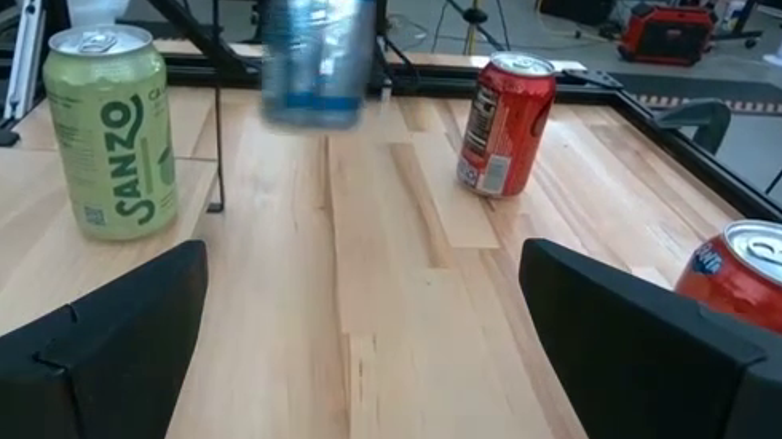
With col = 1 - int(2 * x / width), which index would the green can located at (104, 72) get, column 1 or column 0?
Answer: column 1
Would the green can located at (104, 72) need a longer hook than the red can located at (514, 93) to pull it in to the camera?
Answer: no
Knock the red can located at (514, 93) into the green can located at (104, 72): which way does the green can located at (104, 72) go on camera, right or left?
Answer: left
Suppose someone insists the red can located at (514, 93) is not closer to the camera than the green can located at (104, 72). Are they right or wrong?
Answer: right
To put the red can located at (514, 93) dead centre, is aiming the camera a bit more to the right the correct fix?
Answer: yes
